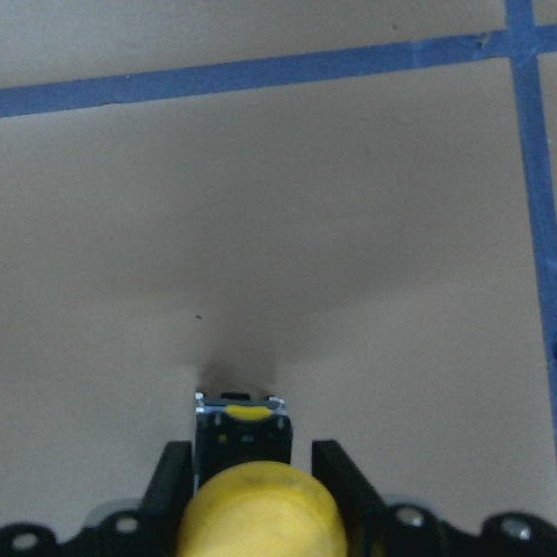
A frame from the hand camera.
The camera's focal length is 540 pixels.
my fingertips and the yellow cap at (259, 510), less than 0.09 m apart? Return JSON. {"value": true}
